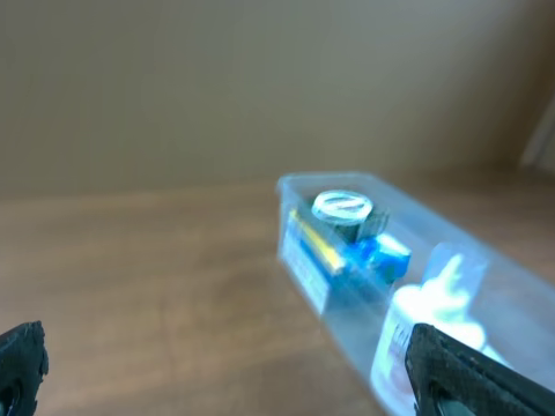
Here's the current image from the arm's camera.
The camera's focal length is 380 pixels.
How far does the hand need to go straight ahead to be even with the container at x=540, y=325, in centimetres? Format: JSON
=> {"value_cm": 22.5}
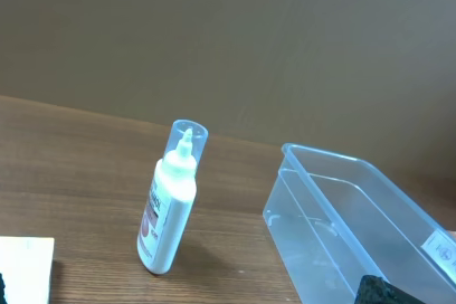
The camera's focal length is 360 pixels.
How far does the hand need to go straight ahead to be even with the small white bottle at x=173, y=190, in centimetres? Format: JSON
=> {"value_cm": 17.9}
